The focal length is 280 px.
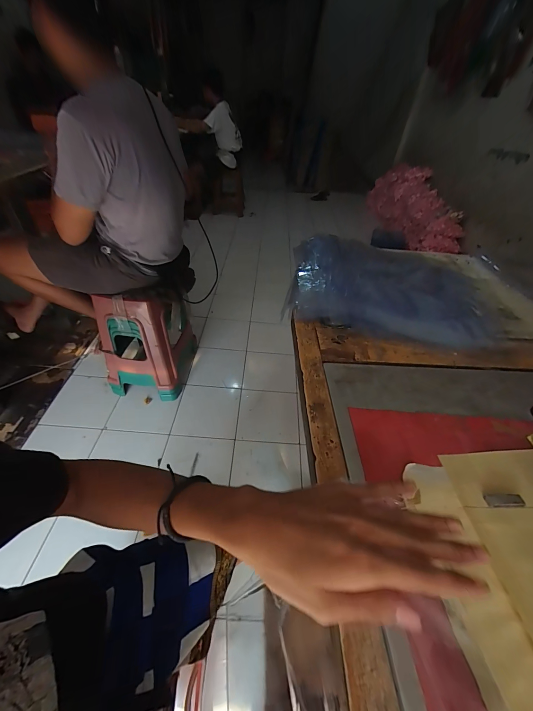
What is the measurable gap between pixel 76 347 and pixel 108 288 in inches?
29.59

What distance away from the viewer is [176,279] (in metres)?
1.144

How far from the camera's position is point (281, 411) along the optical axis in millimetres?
1401

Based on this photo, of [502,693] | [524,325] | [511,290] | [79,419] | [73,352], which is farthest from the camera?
[73,352]

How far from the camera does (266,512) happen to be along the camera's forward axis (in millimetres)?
221

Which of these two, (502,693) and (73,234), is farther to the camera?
(73,234)

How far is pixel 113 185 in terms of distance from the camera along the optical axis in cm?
82.6

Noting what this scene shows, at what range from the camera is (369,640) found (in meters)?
0.211

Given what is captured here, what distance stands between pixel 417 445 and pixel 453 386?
0.143 m

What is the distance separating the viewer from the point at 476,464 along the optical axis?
0.318m

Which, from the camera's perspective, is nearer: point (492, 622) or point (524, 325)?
point (492, 622)

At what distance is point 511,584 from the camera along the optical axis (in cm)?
24.0

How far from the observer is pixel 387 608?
0.184m

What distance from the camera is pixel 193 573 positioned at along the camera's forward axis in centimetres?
46.9

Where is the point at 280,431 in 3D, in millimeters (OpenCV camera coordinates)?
(66, 359, 1324)

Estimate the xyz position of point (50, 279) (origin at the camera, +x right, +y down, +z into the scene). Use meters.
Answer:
(-0.836, -0.296, 1.078)

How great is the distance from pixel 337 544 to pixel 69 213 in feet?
3.495

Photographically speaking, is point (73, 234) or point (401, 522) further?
point (73, 234)

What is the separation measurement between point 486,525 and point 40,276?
143.6 cm

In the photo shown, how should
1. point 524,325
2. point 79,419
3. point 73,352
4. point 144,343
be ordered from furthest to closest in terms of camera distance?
point 73,352 → point 79,419 → point 144,343 → point 524,325

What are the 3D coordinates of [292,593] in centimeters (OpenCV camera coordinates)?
(1.8, 16.6, 19.4)

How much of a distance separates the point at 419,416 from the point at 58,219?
109.2cm

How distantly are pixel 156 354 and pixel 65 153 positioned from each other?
730 mm
